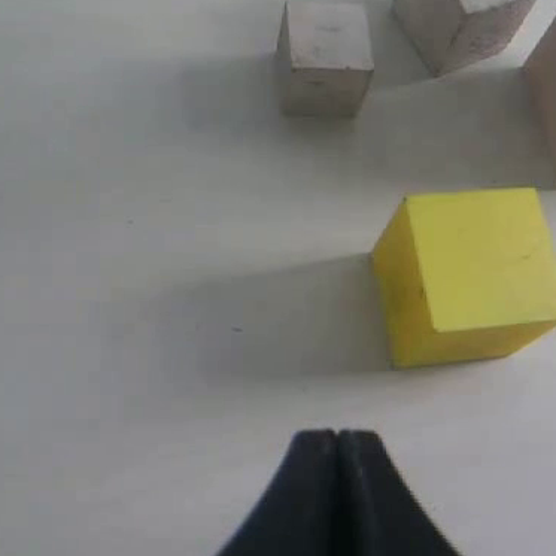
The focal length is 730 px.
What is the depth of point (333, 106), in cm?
37.2
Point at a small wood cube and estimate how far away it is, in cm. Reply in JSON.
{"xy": [462, 14], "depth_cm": 36.0}
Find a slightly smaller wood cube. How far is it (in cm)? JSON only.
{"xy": [327, 66], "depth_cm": 34.3}
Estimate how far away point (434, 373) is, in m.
0.34
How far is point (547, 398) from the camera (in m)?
0.35
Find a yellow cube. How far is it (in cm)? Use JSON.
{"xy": [465, 263], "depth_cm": 29.4}
